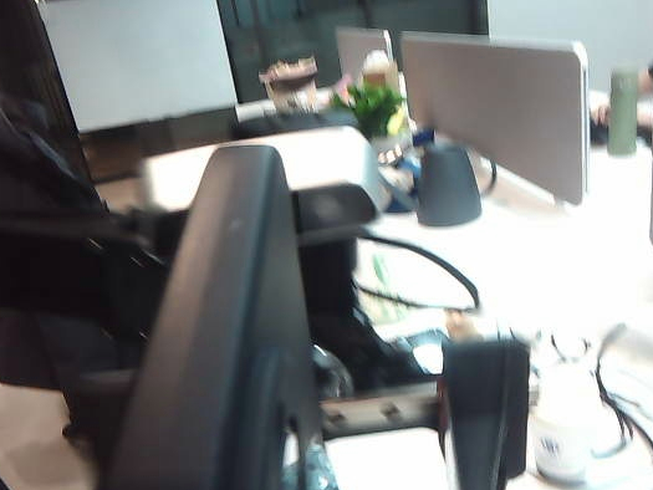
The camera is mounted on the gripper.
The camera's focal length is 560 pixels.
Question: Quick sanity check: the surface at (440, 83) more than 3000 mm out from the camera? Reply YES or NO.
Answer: NO

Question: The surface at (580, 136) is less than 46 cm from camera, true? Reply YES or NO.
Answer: NO

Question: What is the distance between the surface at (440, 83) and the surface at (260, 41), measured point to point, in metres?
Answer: 3.031 m

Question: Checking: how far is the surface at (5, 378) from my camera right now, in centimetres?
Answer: 153.6 cm

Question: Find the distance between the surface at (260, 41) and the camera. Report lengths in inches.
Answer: 177.1 in

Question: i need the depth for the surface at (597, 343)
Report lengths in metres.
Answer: 0.804 m

